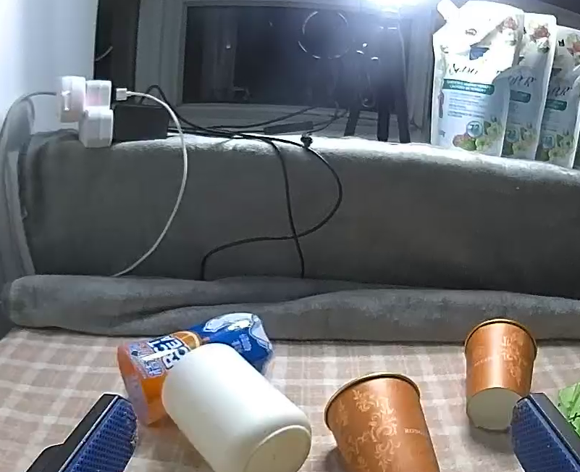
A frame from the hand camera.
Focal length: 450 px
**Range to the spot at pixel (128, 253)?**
Approx. 49.1 centimetres

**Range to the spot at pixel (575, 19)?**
Approx. 107.9 centimetres

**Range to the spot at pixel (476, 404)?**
Approx. 32.3 centimetres

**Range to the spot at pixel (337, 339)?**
Approx. 46.6 centimetres

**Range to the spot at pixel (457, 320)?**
Approx. 46.0 centimetres

